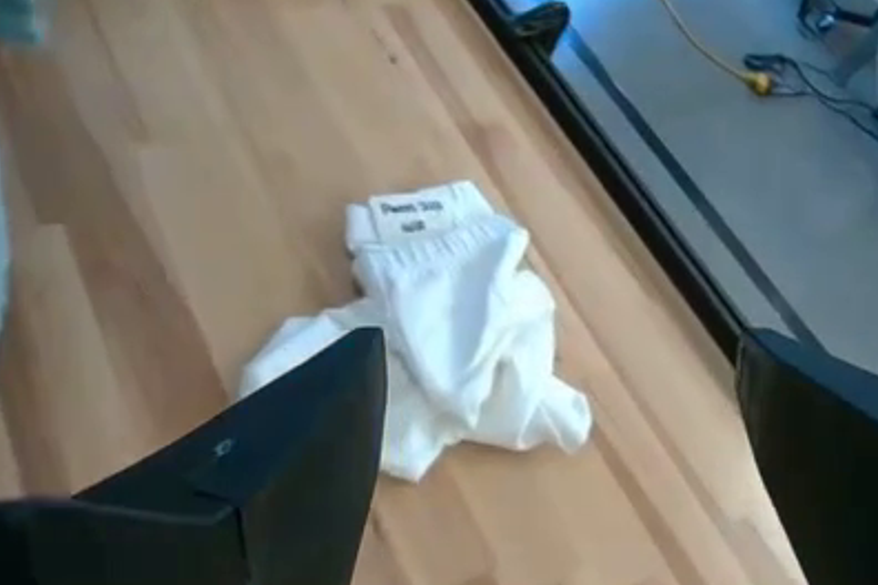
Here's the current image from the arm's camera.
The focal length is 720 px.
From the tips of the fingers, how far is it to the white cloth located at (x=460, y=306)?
Approx. 30.0 cm.
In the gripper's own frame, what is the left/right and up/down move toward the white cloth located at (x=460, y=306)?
4.0 cm left and 12.6 cm down.
